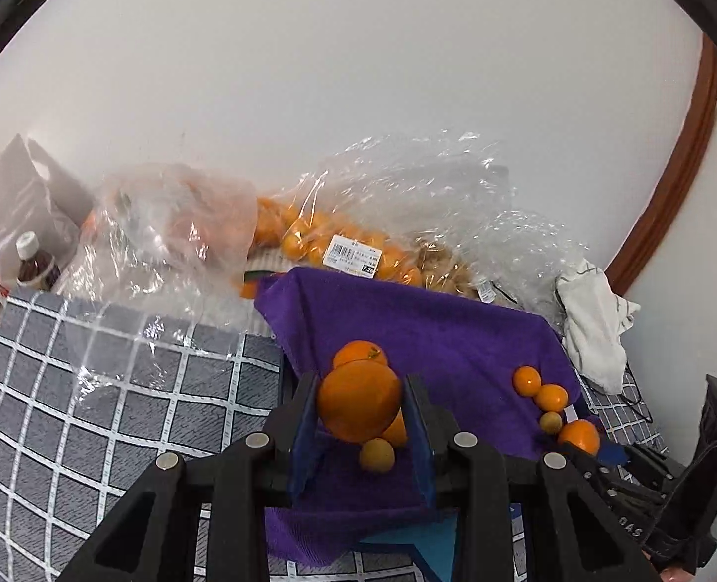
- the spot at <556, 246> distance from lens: 14.9in
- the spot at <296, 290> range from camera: 9.8in
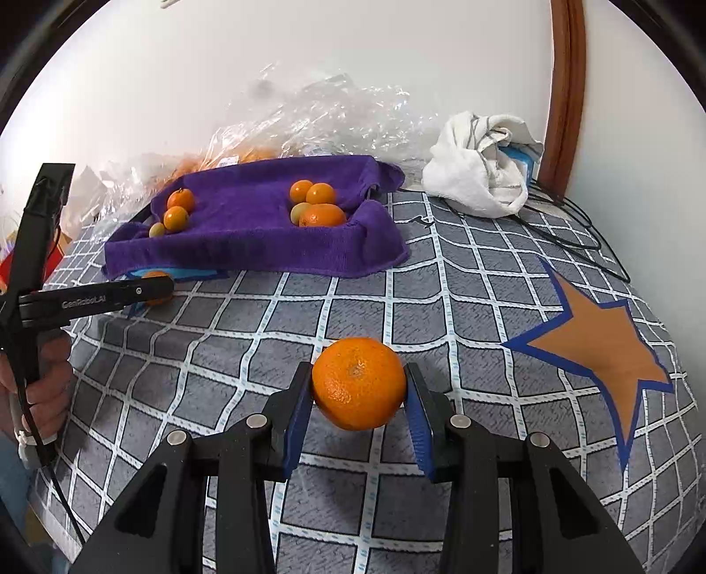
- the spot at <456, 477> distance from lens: 2.4in
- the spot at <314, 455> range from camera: 4.6in
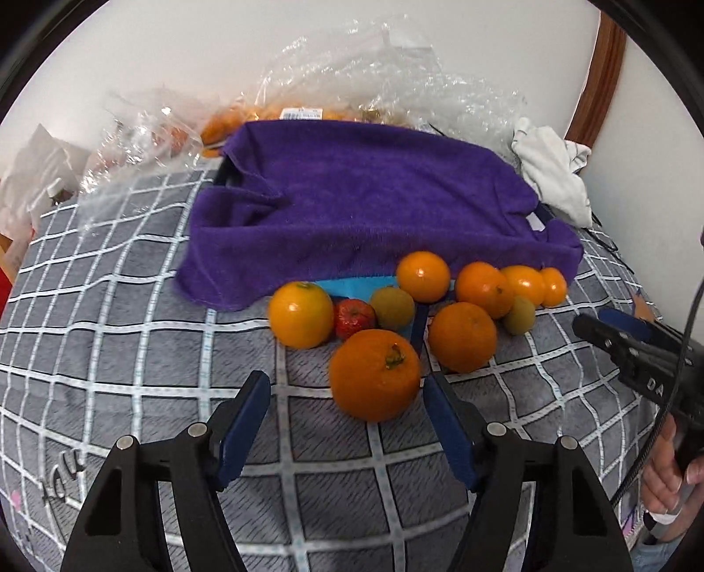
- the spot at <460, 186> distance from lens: 10.4in
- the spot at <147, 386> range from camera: 4.4in
